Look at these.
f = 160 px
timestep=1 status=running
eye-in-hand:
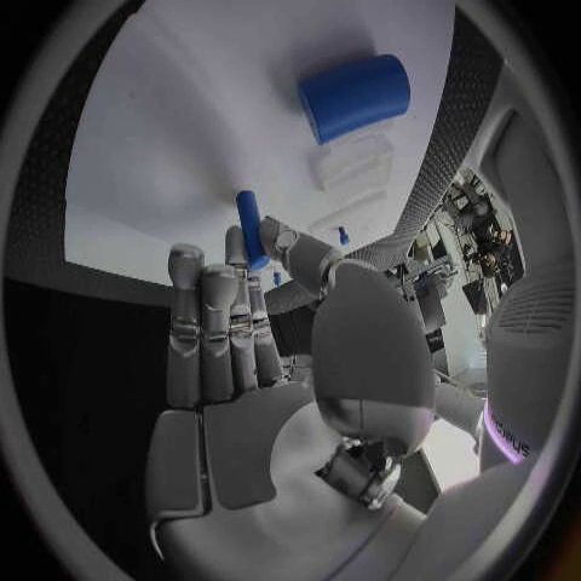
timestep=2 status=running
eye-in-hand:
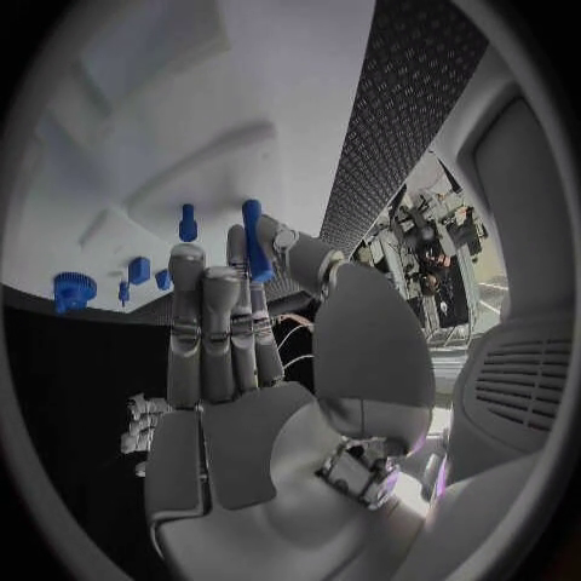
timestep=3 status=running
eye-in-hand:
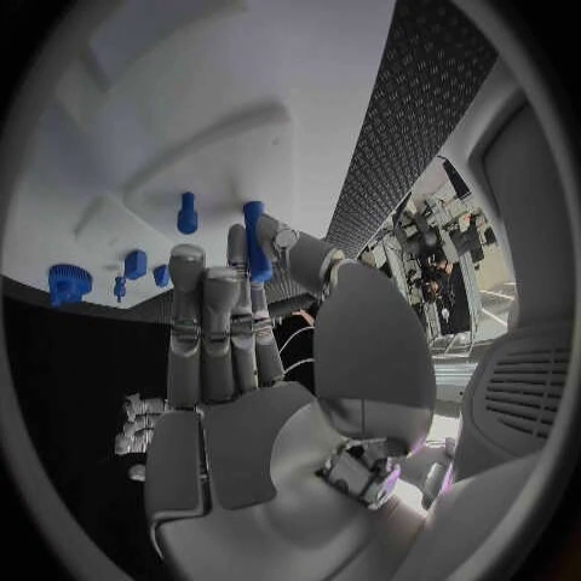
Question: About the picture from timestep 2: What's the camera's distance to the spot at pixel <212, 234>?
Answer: 14.0 centimetres

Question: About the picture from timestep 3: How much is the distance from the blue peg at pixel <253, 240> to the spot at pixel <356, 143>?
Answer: 9.7 centimetres

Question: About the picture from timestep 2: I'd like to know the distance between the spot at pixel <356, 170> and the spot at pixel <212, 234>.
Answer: 14.6 centimetres

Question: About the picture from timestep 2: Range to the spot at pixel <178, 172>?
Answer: 7.5 centimetres

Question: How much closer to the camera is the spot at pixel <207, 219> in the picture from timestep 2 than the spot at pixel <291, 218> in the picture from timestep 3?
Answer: 3.9 centimetres

